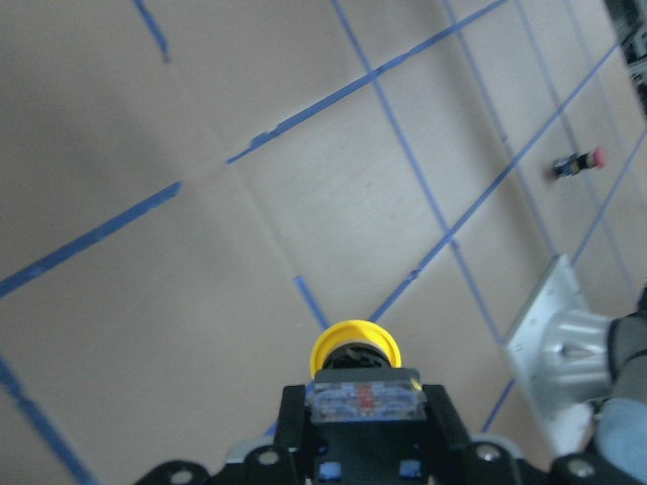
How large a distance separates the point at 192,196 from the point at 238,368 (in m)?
0.163

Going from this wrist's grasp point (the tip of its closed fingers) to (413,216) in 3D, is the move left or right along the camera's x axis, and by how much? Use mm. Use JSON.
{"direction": "right", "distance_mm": 104}

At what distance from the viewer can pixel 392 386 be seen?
14.7 centimetres

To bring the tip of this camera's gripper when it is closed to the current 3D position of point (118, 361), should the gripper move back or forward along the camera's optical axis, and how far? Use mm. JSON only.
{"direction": "forward", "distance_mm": 209}

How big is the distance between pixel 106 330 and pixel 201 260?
3.88 inches

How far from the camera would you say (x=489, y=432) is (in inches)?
25.66

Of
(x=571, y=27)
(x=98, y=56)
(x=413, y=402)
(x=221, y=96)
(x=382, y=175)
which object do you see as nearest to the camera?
(x=413, y=402)

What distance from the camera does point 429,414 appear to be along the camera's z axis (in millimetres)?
140

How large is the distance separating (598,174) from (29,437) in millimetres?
1111

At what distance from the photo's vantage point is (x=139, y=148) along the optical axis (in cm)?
40.4

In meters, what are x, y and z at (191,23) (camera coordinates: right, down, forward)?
(-0.130, -0.214, 0.454)

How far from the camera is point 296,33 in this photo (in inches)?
21.13

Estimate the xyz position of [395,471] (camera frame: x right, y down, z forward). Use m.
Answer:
(0.020, 0.064, 0.132)

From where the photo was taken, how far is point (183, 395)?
396 millimetres

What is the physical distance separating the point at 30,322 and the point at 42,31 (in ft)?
0.747

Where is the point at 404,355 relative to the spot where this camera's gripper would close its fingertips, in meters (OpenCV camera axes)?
(0.083, 0.078, 0.412)

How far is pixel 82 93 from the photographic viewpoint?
1.251 ft

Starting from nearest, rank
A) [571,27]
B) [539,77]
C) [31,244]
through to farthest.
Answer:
[31,244], [539,77], [571,27]

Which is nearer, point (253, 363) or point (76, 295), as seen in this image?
point (76, 295)

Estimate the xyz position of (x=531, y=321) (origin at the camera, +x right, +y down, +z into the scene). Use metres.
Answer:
(0.326, 0.123, 0.747)

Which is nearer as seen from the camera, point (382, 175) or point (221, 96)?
point (221, 96)

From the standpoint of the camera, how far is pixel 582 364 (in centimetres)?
71.9

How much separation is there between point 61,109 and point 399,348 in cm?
42.7

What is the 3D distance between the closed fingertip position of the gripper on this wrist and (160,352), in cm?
27.6

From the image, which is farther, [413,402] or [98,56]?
[98,56]

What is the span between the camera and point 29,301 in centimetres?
33.7

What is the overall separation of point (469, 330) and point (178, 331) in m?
0.421
